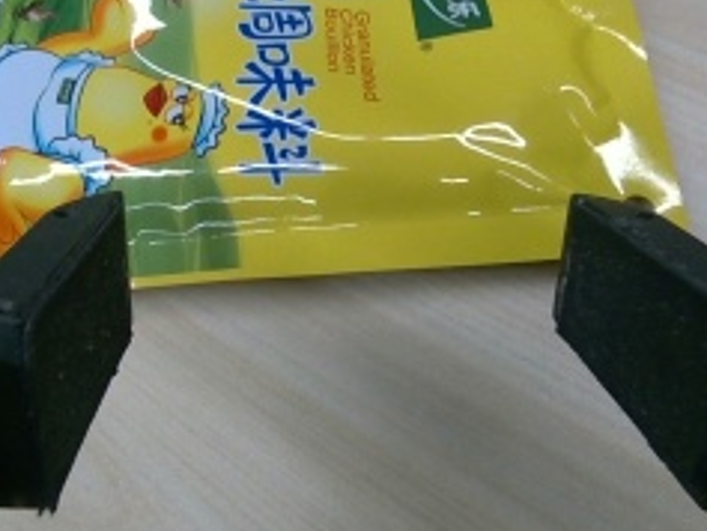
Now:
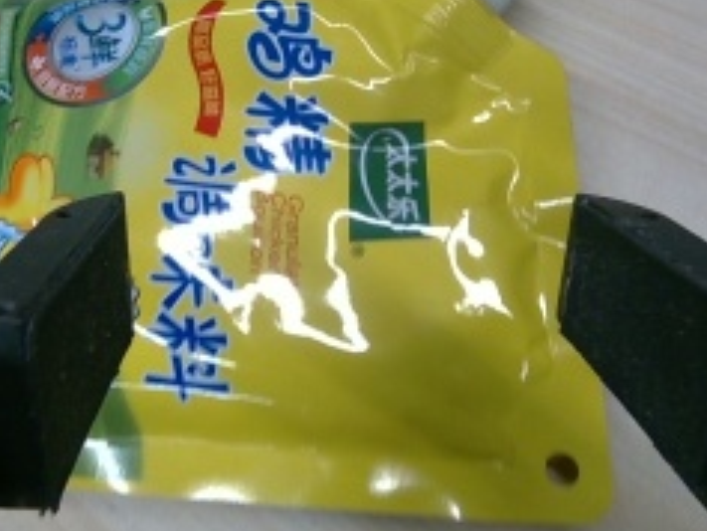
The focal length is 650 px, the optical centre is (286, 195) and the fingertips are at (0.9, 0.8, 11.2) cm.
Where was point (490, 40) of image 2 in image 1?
out of view
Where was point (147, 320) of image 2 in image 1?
[237, 116]
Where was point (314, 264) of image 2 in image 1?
[387, 61]
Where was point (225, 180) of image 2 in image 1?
[295, 2]
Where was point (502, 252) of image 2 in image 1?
[559, 35]
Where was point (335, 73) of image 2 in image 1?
out of view
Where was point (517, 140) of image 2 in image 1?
out of view
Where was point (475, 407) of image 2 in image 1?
[551, 163]
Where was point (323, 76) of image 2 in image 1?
out of view
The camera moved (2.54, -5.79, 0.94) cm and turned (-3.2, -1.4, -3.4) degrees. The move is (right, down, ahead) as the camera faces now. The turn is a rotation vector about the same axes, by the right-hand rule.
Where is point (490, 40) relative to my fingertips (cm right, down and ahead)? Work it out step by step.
In image 1: out of view, so can't triangulate
Estimated depth ≈ 16.2 cm
Right of the camera = (x - centre x) * depth / focal length = (490 - 286) * 16.2 / 650 = 5.1 cm
Down from the camera = (y - centre y) * depth / focal length = (40 - 195) * 16.2 / 650 = -3.9 cm
From the fingertips = (right, down, depth) - fingertips = (5.1, -3.9, 16.2) - (0.9, 0.8, 11.2) = (4.2, -4.7, 5.0) cm
Between the fingers? no
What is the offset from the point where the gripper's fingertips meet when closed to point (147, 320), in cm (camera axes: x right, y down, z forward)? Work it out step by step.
In image 1: (237, 116)
Lens distortion: small
Corrected for the turn = (237, 116) rotated by (3.2, 1.4, 3.4) degrees = (258, 77)
Disparity in y = 77 - 320 = -243 px
Pixels from centre = 77 - 195 = -118 px
Depth = (focal length * move down - pixels from centre * move ahead) / disparity = (650 * (-5.79) - (-118) * 0.94) / (-243) = (-3763.5 - (-110.92)) / (-243) = -3652.58 / (-243) = 15.0 cm
Right of the camera = (x - centre x) * depth / focal length = (147 - 286) * 15.0 / 650 = -3.2 cm
Down from the camera = (y - centre y) * depth / focal length = (320 - 195) * 15.0 / 650 = 2.9 cm
From the fingertips = (right, down, depth) - fingertips = (-3.2, 2.9, 15.0) - (0.9, 0.8, 11.2) = (-4.1, 2.1, 3.8) cm
Between the fingers? no
